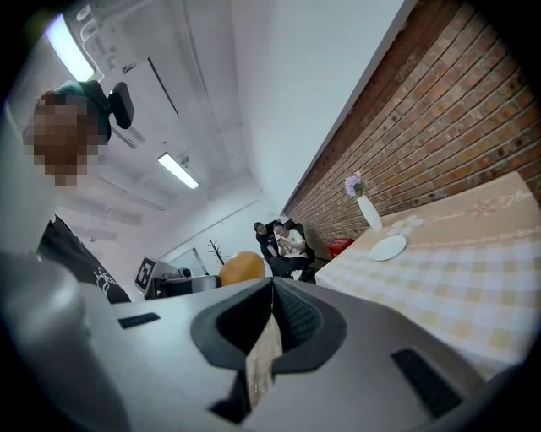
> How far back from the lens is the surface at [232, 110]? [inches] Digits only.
69.0
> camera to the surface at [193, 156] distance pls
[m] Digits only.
2.263
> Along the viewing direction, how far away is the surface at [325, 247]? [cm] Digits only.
216.6
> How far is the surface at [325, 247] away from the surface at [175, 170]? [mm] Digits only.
3051
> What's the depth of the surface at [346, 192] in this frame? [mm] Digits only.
1102
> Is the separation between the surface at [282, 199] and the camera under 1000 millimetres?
no
